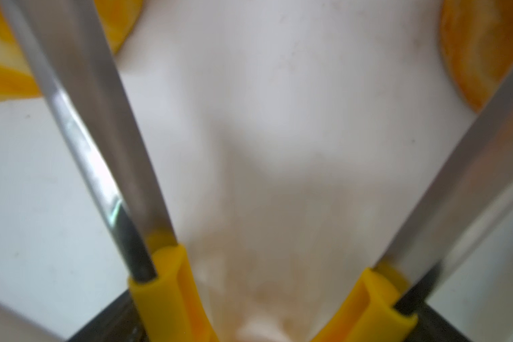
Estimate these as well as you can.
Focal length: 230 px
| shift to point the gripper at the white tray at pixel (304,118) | 15 mm to the right and 59 mm up |
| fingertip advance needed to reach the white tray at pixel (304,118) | 31 mm |
